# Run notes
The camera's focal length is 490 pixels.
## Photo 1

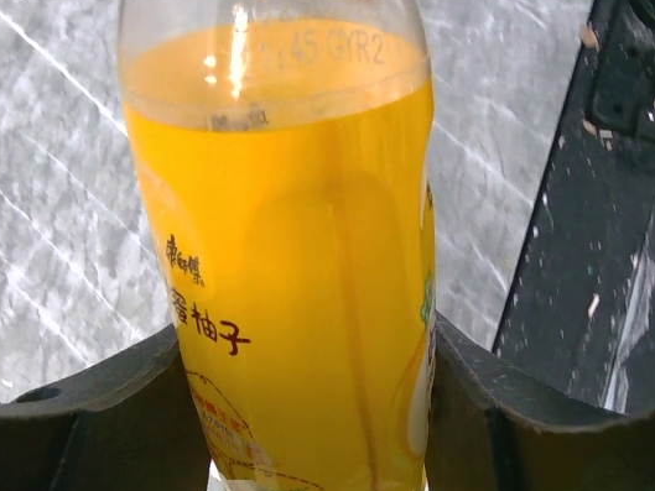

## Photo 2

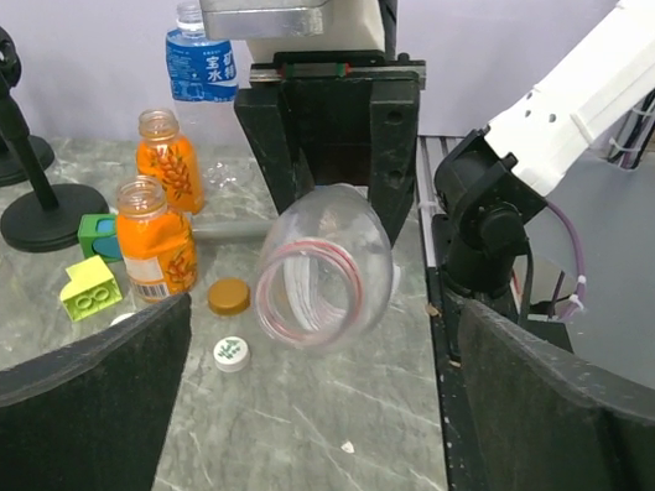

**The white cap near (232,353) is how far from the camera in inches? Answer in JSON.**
{"estimate_in": 16.3}

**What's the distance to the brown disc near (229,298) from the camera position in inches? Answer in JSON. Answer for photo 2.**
{"estimate_in": 18.1}

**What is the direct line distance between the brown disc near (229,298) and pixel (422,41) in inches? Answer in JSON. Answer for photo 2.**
{"estimate_in": 16.1}

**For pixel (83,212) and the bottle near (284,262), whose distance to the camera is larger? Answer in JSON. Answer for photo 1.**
{"estimate": "pixel (83,212)"}

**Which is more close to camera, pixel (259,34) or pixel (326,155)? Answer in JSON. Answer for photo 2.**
{"estimate": "pixel (259,34)"}

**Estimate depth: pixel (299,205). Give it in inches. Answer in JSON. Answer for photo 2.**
{"estimate_in": 8.1}

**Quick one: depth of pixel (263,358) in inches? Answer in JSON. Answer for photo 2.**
{"estimate_in": 16.6}

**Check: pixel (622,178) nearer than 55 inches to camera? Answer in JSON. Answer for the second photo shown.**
{"estimate": true}

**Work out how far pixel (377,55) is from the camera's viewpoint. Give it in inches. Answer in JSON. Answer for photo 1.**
{"estimate_in": 2.3}

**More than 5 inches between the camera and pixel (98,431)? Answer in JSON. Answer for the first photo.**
{"estimate": false}

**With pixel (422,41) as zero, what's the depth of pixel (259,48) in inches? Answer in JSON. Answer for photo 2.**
{"estimate_in": -15.8}

